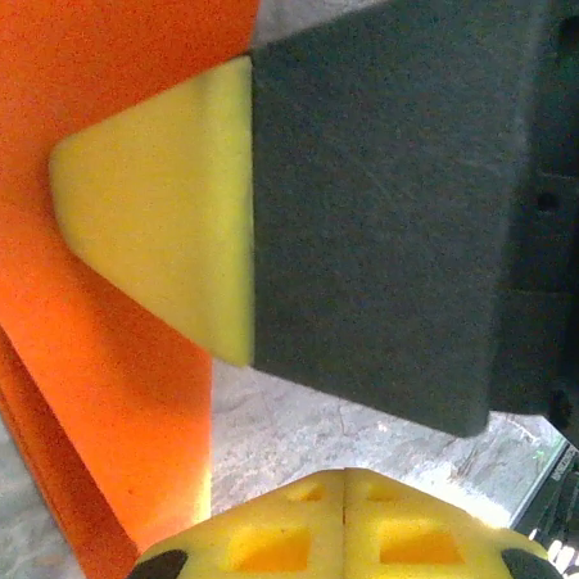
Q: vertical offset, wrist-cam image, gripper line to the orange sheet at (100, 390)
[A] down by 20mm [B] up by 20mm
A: [B]
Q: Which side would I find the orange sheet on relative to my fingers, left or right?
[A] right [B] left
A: [B]
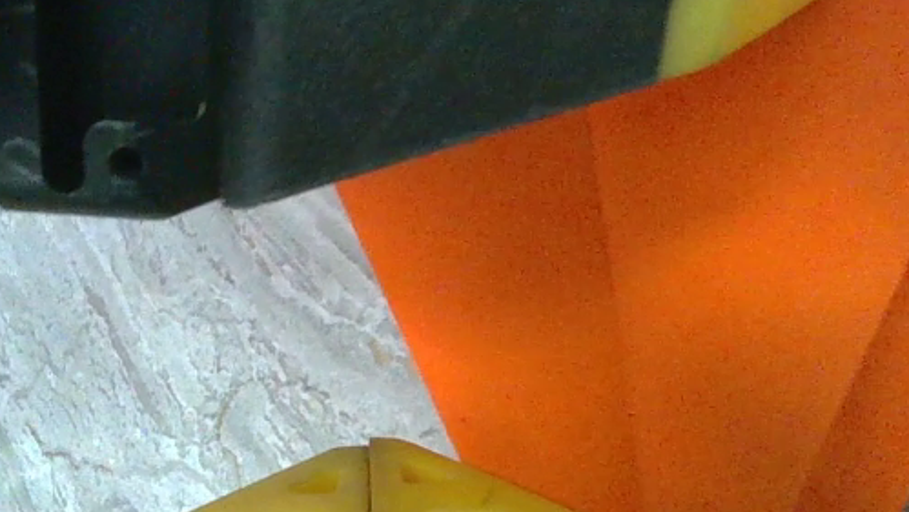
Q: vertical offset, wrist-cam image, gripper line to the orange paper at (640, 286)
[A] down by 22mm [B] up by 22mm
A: [B]
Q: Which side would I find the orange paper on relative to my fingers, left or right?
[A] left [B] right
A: [B]
